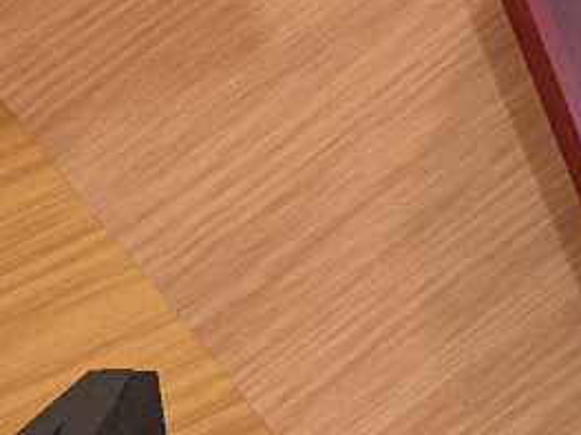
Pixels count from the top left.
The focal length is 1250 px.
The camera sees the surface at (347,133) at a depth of 23.9 centimetres.
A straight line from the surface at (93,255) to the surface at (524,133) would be 8.5 centimetres long.
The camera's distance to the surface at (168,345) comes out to 24.7 centimetres.
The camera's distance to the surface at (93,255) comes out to 24.3 centimetres.
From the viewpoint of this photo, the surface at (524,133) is 24.0 centimetres away.
